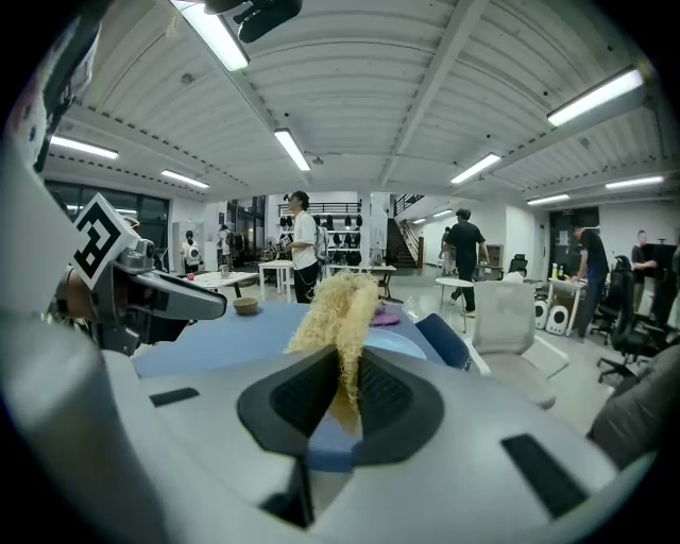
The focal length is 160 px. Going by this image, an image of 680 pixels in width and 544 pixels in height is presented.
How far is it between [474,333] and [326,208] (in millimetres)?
4111

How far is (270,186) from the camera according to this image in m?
3.732

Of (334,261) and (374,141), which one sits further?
(334,261)

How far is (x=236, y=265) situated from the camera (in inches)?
183.85

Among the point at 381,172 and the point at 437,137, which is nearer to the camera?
the point at 437,137

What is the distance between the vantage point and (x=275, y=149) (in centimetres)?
220.3

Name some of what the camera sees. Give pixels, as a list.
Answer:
- sponge [336, 309]

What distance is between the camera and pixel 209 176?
2.696 m

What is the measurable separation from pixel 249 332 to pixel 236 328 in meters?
0.052

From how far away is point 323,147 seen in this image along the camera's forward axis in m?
2.318

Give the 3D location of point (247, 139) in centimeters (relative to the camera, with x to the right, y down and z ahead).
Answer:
(-153.1, -193.7, 182.4)

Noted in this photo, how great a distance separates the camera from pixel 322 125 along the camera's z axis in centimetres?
179.8

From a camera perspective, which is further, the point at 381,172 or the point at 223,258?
the point at 223,258

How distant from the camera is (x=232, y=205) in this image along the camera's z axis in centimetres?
439.1

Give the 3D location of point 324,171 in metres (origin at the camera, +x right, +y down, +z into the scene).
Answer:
(-0.496, -2.106, 3.244)

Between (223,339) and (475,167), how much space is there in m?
3.190

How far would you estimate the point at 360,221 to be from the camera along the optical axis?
11.316ft

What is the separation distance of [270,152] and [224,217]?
3502 millimetres
